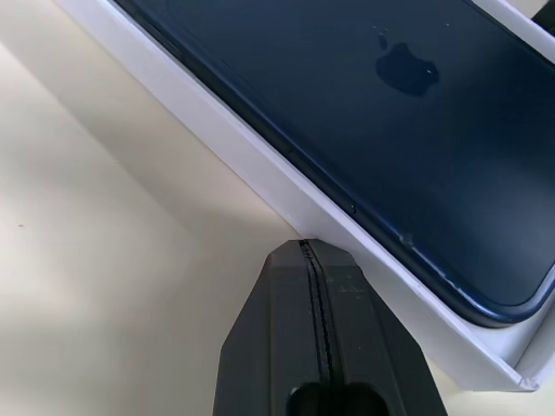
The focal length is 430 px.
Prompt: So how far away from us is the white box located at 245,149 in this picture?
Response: ~3.7 inches

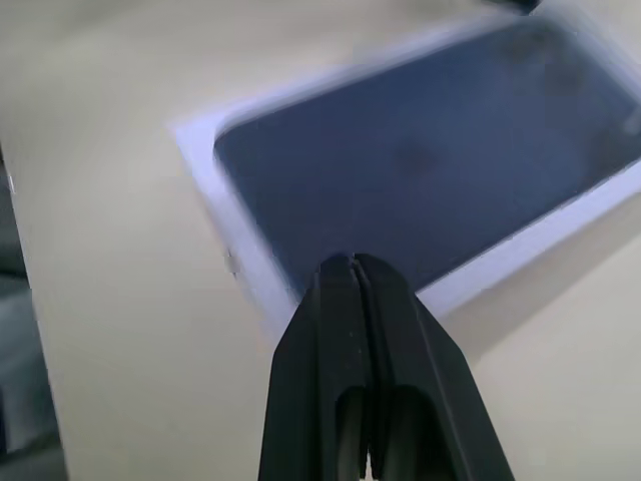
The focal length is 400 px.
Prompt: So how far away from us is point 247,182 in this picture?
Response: ~4.6 inches

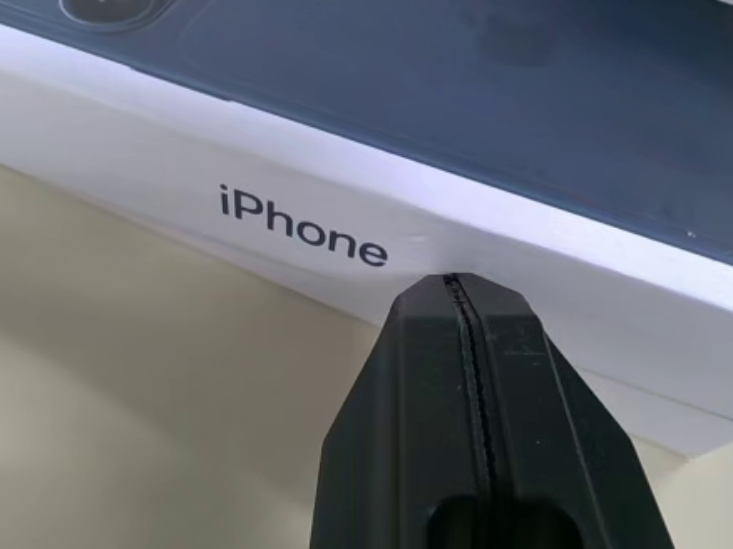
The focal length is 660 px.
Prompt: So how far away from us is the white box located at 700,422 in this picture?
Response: ~4.3 inches

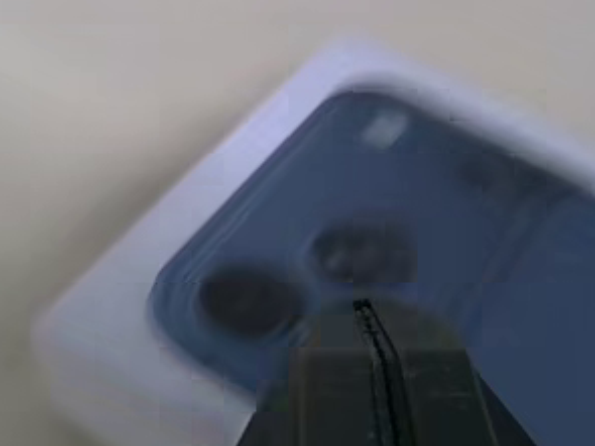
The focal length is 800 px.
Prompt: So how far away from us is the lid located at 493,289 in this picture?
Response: ~5.2 inches

